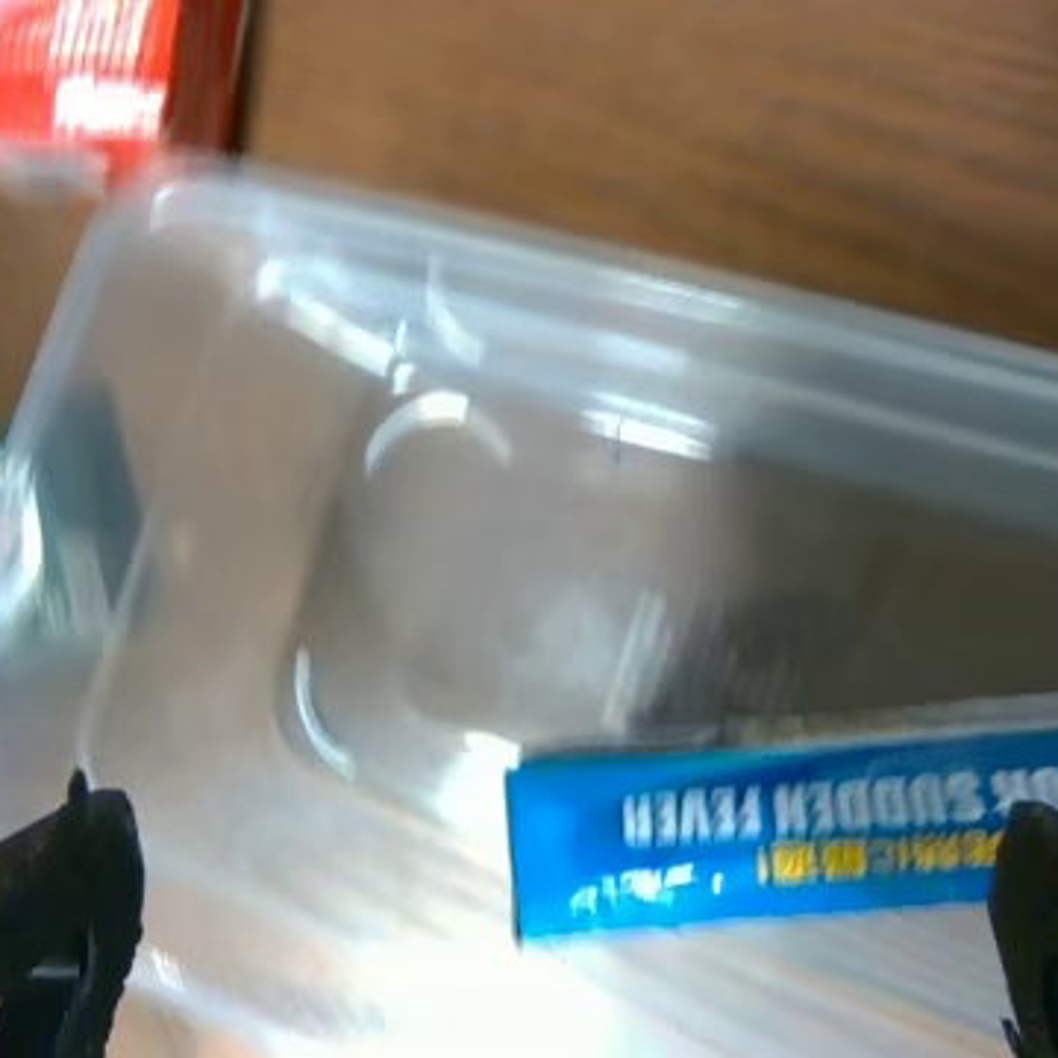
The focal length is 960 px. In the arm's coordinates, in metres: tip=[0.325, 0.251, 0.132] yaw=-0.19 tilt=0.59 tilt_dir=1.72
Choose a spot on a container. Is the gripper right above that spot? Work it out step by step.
Container: pixel (504, 489)
Going straight down, the gripper lands at: (693, 742)
Gap right in the picture ≈ -0.048 m
Gap up in the picture ≈ 0.063 m
Picture right, in the arm's axes = (cos(yaw), sin(yaw)) = (cos(-0.19), sin(-0.19)) = (0.982, -0.189)
Picture up, in the arm's axes = (-sin(yaw), cos(yaw)) = (0.189, 0.982)
Move = gap right · picture right + gap up · picture up = -0.048 · (0.982, -0.189) + 0.063 · (0.189, 0.982) = (-0.035, 0.071) m
New position = tip + move = (0.325, 0.251) + (-0.035, 0.071) = (0.290, 0.322) m
Length of the move = √((-0.035)² + 0.071²) = 0.079 m
Lined up (within 0.02 m)? 0.079 ≥ 0.02, so no
